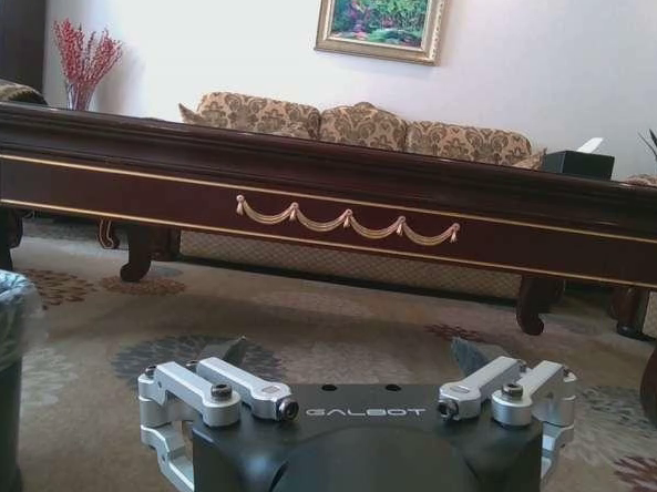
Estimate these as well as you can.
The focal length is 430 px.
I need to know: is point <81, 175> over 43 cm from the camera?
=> yep
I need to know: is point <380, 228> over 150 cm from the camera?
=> nope
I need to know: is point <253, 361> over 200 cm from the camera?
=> nope
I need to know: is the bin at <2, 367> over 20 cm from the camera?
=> yep
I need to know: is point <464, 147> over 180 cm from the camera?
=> yep
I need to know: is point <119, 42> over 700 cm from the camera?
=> nope
